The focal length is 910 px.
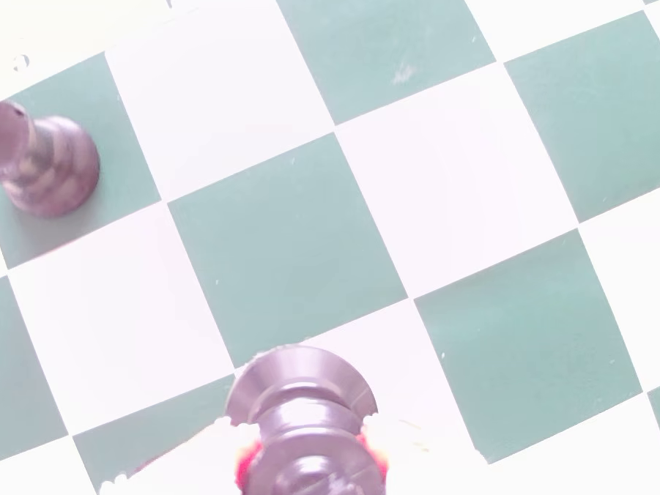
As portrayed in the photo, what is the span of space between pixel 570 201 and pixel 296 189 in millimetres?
56

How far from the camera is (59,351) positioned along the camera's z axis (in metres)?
0.180

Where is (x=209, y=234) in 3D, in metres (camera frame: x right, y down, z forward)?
(-0.024, -0.003, 0.181)

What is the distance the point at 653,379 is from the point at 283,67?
0.100m

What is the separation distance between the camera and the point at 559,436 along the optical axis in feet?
0.567

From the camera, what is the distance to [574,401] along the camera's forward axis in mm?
173

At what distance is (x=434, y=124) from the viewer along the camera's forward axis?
181 millimetres

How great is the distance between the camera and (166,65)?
18.5 centimetres

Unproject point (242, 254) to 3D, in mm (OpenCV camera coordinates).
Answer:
(-17, 1, 180)

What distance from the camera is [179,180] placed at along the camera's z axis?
0.597 ft

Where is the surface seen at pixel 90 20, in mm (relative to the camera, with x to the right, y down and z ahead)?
(-52, -50, 188)

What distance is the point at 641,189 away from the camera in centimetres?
17.7

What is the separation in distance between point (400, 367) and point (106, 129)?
0.255 ft

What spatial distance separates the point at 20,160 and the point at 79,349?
0.150 feet

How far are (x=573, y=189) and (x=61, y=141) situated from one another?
4.04 inches

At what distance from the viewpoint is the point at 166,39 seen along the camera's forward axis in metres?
0.186

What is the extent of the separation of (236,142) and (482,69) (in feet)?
0.172

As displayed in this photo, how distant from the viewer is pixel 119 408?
178 mm
